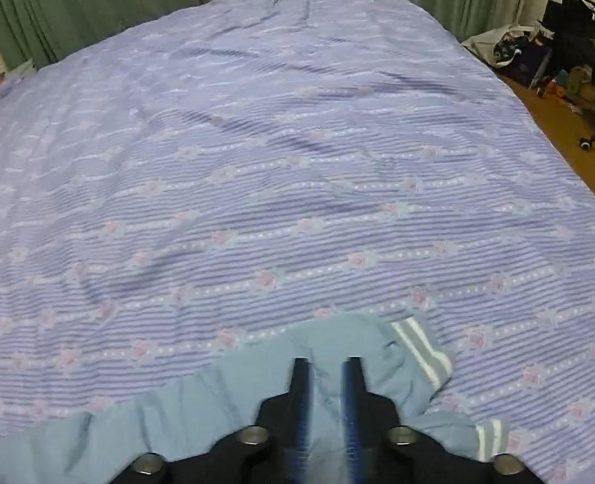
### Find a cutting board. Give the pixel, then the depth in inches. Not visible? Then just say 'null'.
null

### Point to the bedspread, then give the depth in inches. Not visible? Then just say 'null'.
265,158, 15.8 inches

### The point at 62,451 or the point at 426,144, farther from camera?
The point at 426,144 sits farther back.

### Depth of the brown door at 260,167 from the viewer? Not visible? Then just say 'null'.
null

